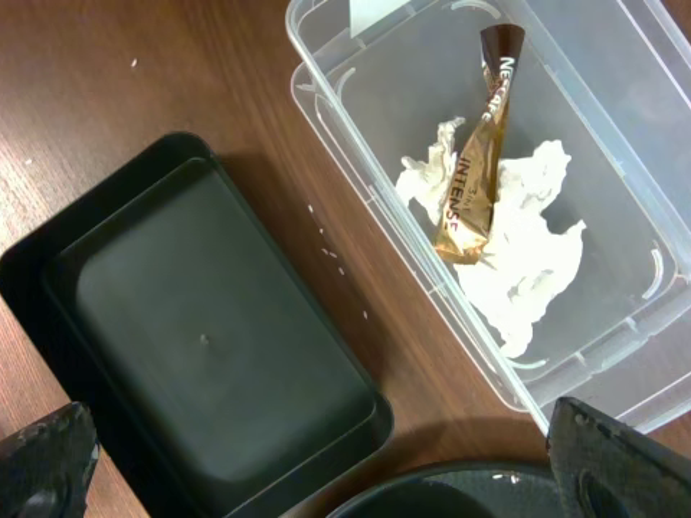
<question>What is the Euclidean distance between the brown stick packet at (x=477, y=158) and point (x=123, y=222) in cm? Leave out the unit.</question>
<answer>27.7</answer>
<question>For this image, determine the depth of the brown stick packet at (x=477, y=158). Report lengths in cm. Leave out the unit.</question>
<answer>33.7</answer>
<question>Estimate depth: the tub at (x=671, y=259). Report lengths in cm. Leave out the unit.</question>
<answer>36.8</answer>
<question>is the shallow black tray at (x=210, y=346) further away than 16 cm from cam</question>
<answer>Yes</answer>
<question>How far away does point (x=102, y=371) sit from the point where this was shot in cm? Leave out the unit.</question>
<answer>36.3</answer>
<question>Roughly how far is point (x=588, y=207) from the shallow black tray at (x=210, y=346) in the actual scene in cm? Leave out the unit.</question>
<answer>31.4</answer>
